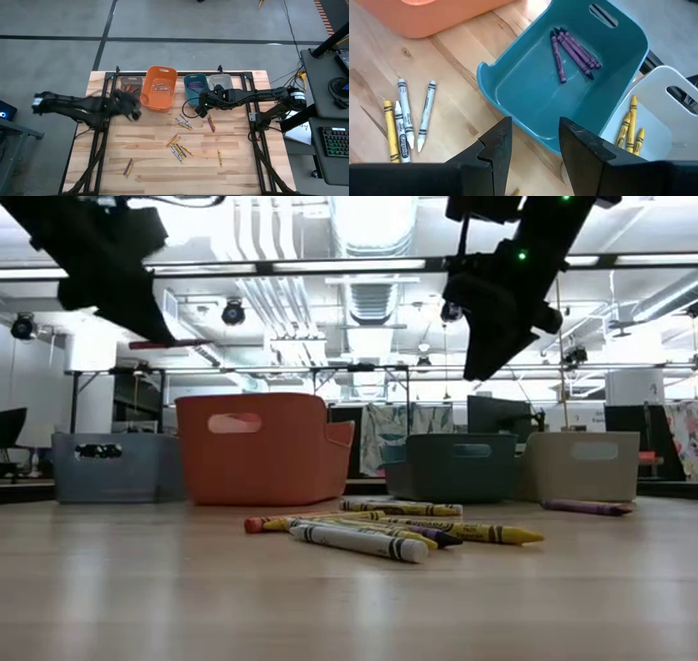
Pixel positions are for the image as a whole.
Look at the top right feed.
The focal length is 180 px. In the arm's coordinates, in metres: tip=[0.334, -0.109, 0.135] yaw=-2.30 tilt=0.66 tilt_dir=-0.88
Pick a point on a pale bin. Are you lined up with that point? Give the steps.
Pale bin: pixel (660, 109)
Spot straight below the gripper: (518, 140)
Offset right in the image ~ 0.218 m
Offset up in the image ~ 0.047 m
Image right, in the arm's axes = (cos(yaw), sin(yaw)) = (cos(-2.30), sin(-2.30)) = (-0.666, -0.746)
Image up, in the arm's axes = (-sin(yaw), cos(yaw)) = (0.746, -0.666)
Move = offset right * image right + offset up * image up = 0.218 * (-0.666, -0.746) + 0.047 * (0.746, -0.666) = (-0.110, -0.194) m
Target = tip + move = (0.334, -0.109) + (-0.110, -0.194) = (0.224, -0.303) m
Length of the move = sqrt((-0.110)**2 + (-0.194)**2) = 0.223 m
Lined up (within 0.02 m)? 0.223 >= 0.02, so no
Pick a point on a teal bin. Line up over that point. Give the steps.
Teal bin: pixel (567, 81)
Spot straight below the gripper: (518, 140)
Offset right in the image ~ 0.076 m
Offset up in the image ~ 0.088 m
Image right, in the arm's axes = (cos(yaw), sin(yaw)) = (cos(-2.30), sin(-2.30)) = (-0.666, -0.746)
Image up, in the arm's axes = (-sin(yaw), cos(yaw)) = (0.746, -0.666)
Move = offset right * image right + offset up * image up = 0.076 * (-0.666, -0.746) + 0.088 * (0.746, -0.666) = (0.015, -0.115) m
Target = tip + move = (0.334, -0.109) + (0.015, -0.115) = (0.349, -0.224) m
Length of the move = sqrt(0.015**2 + (-0.115)**2) = 0.116 m
Lined up before moving (within 0.02 m)? 0.116 >= 0.02, so no
